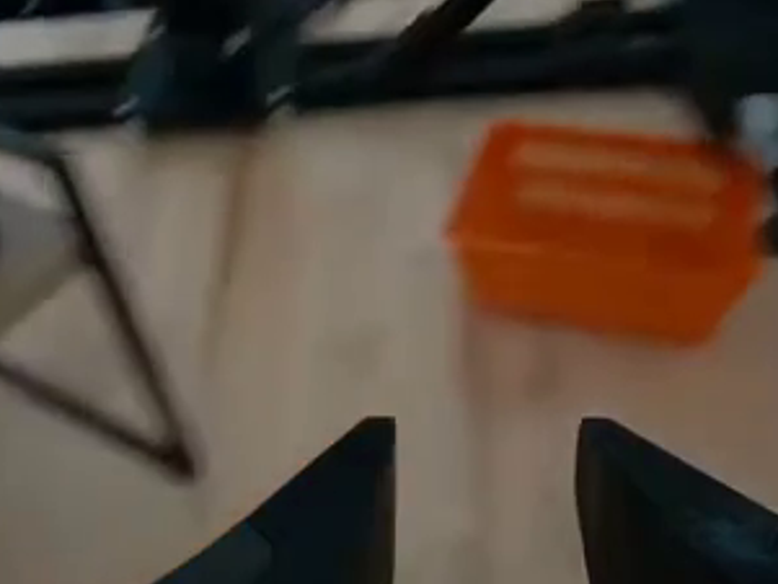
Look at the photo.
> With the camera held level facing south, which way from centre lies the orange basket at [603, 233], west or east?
West.
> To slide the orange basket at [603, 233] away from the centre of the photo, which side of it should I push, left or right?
Left.
